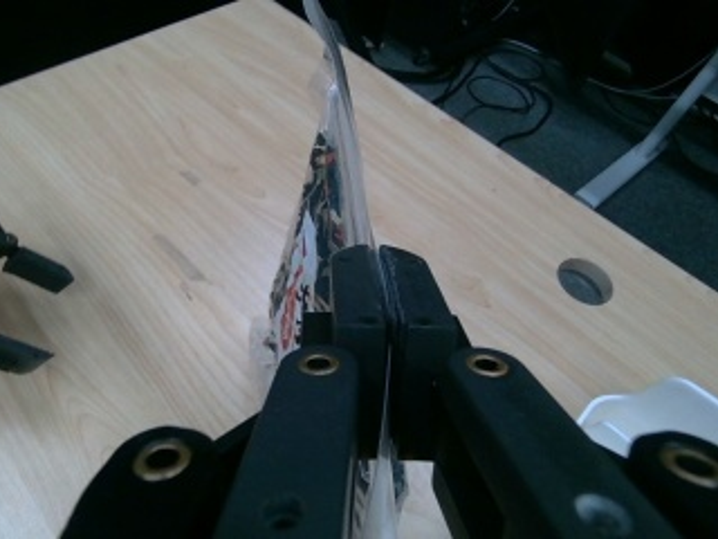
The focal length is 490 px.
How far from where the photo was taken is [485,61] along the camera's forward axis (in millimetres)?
1764

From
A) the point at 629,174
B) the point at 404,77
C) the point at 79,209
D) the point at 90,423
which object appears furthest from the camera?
the point at 404,77

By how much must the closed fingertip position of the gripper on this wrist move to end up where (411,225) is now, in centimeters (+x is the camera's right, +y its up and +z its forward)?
(4.5, 4.8, 33.6)

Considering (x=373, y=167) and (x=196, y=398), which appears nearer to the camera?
(x=196, y=398)

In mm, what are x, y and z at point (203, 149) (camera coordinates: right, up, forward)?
(-153, 118, 469)

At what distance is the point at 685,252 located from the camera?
136.4 cm

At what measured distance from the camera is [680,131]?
167.9 centimetres

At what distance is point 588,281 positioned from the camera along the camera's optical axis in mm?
442

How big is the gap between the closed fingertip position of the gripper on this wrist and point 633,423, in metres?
0.274

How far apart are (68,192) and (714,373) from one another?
56.4 cm

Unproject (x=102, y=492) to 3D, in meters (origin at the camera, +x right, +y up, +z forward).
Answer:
(-0.028, -0.025, 0.052)

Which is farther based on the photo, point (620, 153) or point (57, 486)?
point (620, 153)

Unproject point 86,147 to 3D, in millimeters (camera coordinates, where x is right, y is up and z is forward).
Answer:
(-262, 117, 450)

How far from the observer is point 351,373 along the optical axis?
0.235 feet

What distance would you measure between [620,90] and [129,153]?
1.758 meters

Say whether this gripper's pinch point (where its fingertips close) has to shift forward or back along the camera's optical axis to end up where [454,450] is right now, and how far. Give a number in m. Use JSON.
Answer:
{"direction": "back", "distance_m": 0.037}

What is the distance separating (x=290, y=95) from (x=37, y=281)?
1.063ft

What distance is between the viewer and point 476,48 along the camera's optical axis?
1.737 meters

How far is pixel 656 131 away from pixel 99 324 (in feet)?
5.344

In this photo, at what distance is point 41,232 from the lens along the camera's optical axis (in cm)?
39.0

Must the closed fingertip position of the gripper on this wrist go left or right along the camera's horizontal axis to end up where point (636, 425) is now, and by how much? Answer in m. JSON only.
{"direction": "right", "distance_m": 0.169}

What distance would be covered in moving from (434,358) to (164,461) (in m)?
0.044

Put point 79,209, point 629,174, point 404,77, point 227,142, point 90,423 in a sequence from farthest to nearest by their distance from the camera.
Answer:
point 404,77 → point 629,174 → point 227,142 → point 79,209 → point 90,423

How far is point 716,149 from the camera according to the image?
1.648 metres

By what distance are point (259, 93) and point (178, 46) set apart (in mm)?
129

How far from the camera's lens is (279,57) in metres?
0.571
